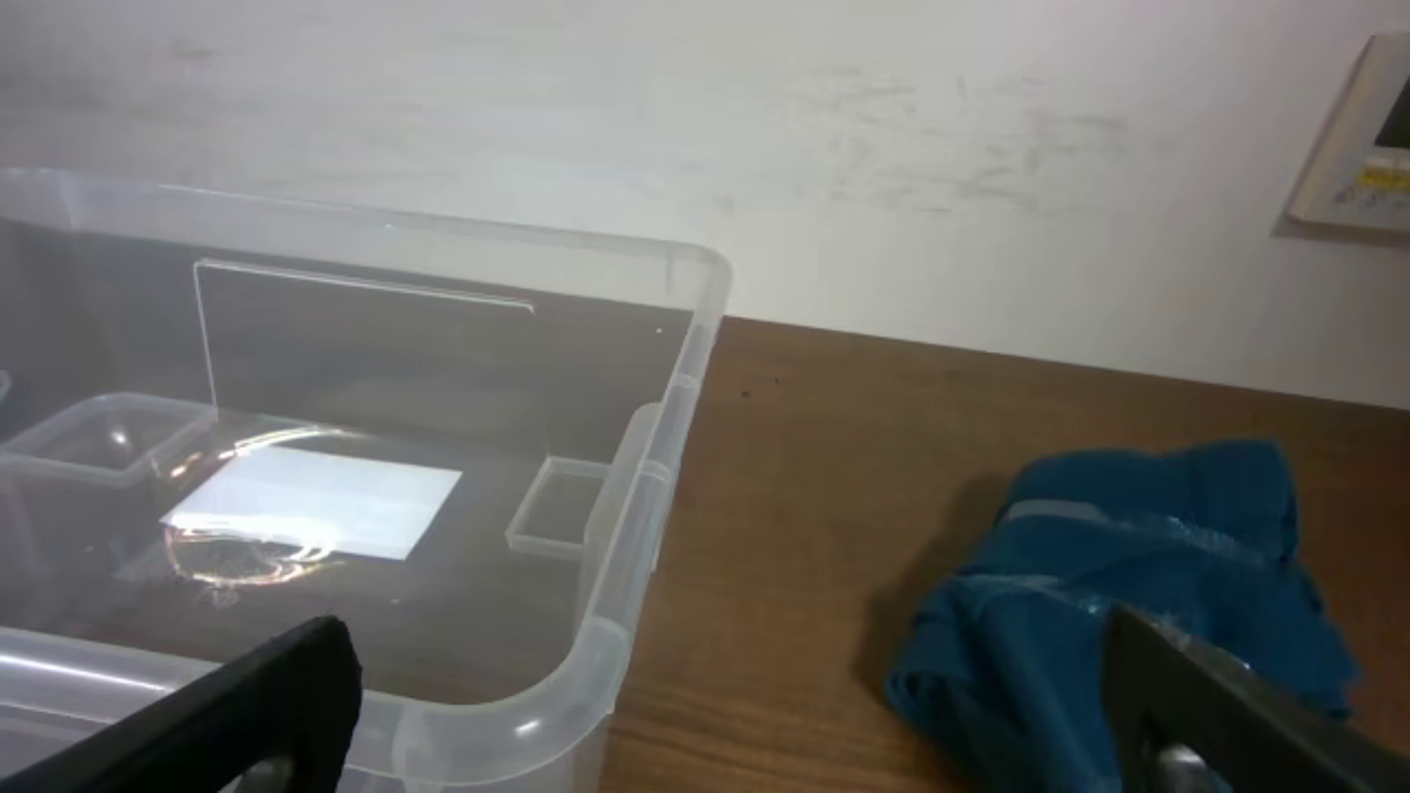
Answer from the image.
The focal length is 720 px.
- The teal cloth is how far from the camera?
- 24.1cm
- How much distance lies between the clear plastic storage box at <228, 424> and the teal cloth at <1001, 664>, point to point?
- 42.4cm
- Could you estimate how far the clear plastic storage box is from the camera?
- 41.7cm
